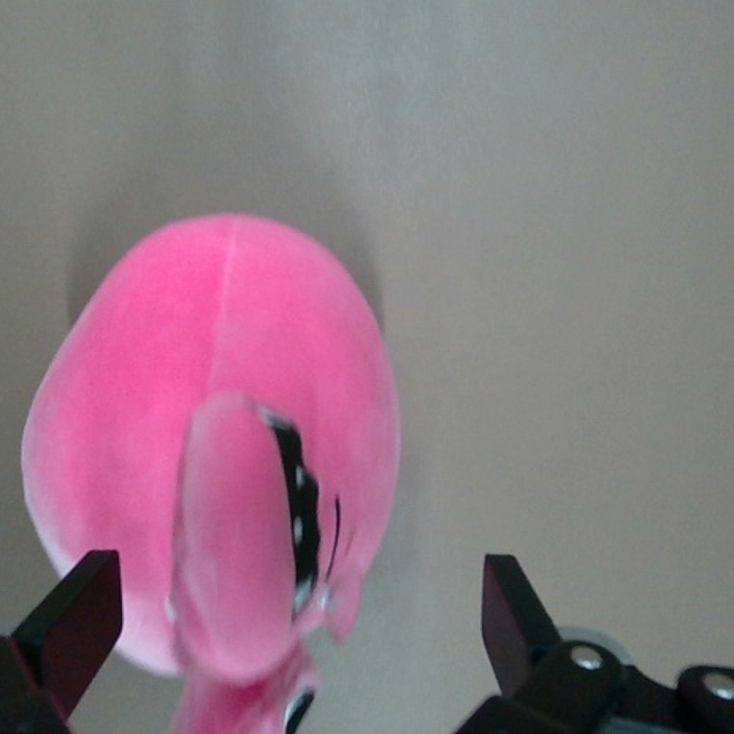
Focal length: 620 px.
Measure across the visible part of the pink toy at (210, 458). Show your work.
Physical span: about 14.6 cm
Opposite edges: (142, 665), (288, 227)
Span in the image = sqrt((288 - 142)^2 + (665 - 227)^2) = 462 px
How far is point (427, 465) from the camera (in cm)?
31.9
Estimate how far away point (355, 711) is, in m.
0.355
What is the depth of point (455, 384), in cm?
30.7
